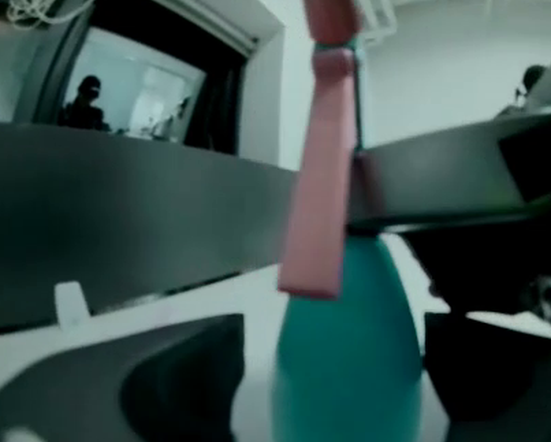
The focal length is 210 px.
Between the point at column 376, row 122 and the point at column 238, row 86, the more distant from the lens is the point at column 376, row 122.
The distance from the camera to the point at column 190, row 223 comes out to 0.36 m.
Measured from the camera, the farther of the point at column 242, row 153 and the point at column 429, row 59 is the point at column 429, row 59.
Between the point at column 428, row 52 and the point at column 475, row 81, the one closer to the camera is the point at column 475, row 81.
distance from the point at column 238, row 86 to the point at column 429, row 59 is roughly 1.92 m
